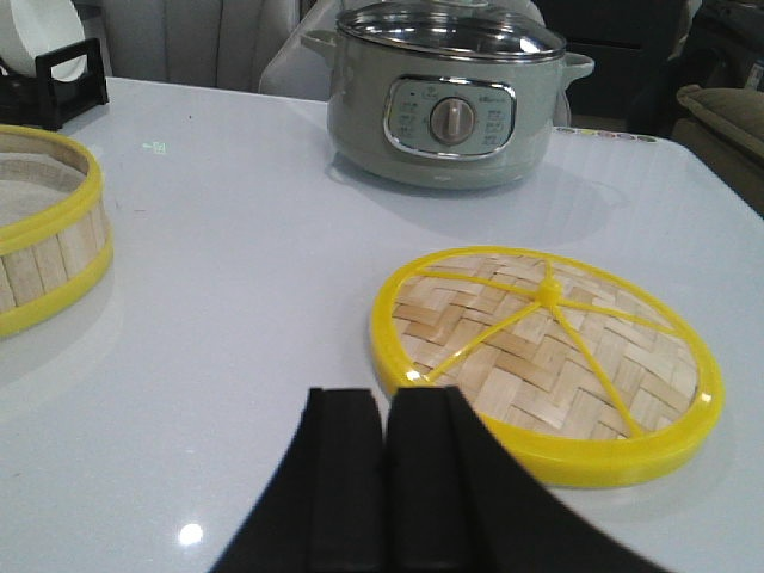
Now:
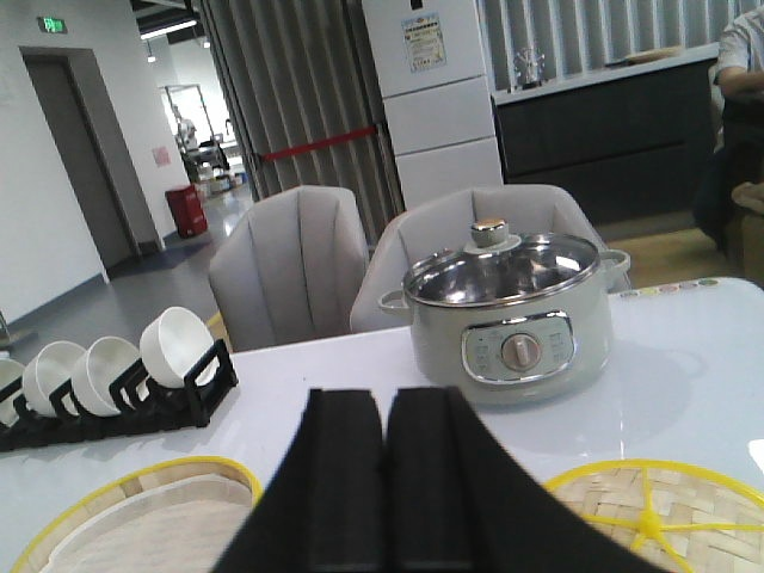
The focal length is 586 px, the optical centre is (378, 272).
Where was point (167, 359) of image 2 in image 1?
[20, 36]
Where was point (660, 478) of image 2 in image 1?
[564, 269]
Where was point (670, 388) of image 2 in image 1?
[587, 210]
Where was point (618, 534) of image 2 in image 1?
[510, 301]
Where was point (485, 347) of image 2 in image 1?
[413, 106]
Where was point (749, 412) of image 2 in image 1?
[660, 244]
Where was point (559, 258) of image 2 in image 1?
[522, 39]
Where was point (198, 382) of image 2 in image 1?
[55, 74]
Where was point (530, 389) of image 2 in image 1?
[446, 172]
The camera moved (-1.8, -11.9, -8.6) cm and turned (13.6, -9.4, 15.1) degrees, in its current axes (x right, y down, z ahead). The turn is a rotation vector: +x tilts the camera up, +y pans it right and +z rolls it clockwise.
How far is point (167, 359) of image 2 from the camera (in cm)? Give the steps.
Same point in image 1: (20, 36)
Lens distortion: small
With the camera's turn undone = (20, 36) rotated by (-13.6, 9.4, -15.1) degrees = (128, 273)
Shift in y = 273 - 359 = -86 px
Pixels from centre = 273 - 272 = 1 px
Depth = (focal length × move down - pixels from centre × move ahead) / shift = (586 × (-11.9) - 1 × (-8.6)) / (-86) = (-6973.4 - (-8.6)) / (-86) = -6964.8 / (-86) = 81.0 cm
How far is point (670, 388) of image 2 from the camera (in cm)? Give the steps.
Same point in image 1: (587, 210)
Lens distortion: small
With the camera's turn undone = (587, 210) rotated by (-13.6, 9.4, -15.1) degrees = (693, 280)
Shift in y = 280 - 388 = -108 px
Pixels from centre = 280 - 272 = 8 px
Depth = (focal length × move down - pixels from centre × move ahead) / shift = (586 × (-11.9) - 8 × (-8.6)) / (-108) = (-6973.4 - (-68.8)) / (-108) = -6904.6 / (-108) = 63.9 cm
